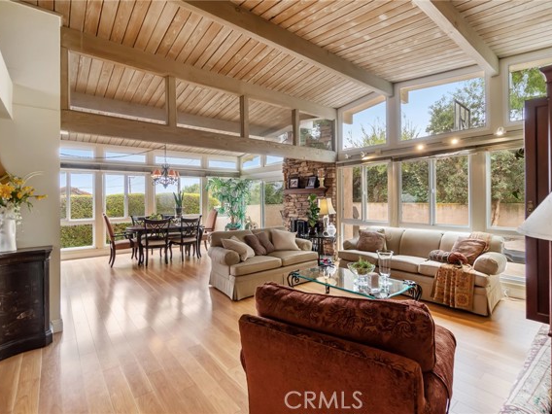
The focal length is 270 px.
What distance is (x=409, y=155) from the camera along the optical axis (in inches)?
186

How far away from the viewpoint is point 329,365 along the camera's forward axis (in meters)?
1.08

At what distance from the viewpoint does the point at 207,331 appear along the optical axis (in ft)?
9.16

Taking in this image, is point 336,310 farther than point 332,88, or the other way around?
point 332,88

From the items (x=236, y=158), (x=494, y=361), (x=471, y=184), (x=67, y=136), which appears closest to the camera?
(x=494, y=361)

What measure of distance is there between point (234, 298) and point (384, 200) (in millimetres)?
3431

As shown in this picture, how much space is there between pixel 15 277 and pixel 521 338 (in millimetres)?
4686

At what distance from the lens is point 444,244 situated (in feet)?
13.1

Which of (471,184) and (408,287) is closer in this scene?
(408,287)

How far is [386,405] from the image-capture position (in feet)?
3.27

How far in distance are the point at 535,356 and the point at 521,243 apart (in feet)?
10.2

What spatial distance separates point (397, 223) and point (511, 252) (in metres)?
1.67

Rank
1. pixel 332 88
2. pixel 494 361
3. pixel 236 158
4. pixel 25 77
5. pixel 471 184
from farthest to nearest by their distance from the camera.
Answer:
1. pixel 236 158
2. pixel 332 88
3. pixel 471 184
4. pixel 25 77
5. pixel 494 361

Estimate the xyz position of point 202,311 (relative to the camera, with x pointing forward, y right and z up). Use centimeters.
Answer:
(330, -88, -126)

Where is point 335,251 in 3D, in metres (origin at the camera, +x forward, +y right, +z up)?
(6.01, 1.34, -0.98)

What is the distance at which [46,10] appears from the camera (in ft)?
9.24

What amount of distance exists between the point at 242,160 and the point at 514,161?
7.13 m

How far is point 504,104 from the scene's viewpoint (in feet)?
12.4

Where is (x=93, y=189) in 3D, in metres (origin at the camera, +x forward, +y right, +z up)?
(6.88, -4.54, 0.45)

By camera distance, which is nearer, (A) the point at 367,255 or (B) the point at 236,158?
(A) the point at 367,255

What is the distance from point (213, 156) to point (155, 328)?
661cm

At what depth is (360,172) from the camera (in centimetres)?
573

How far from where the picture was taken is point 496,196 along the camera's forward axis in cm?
390
